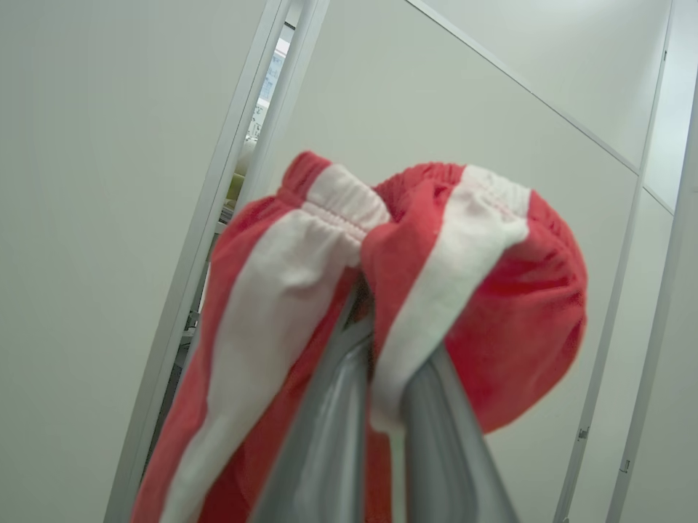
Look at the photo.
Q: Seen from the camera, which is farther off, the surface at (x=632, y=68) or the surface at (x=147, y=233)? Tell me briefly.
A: The surface at (x=632, y=68) is the more distant one.
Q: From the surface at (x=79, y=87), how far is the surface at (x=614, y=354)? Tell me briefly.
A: Estimated: 134.2 cm.
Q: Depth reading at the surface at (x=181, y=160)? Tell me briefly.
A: Roughly 50.1 cm from the viewpoint.
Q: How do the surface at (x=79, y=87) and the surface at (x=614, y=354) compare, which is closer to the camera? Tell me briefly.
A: The surface at (x=79, y=87) is closest.
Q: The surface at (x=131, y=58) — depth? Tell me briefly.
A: Roughly 46.2 cm.
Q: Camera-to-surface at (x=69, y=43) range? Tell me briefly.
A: That's 43.2 cm.
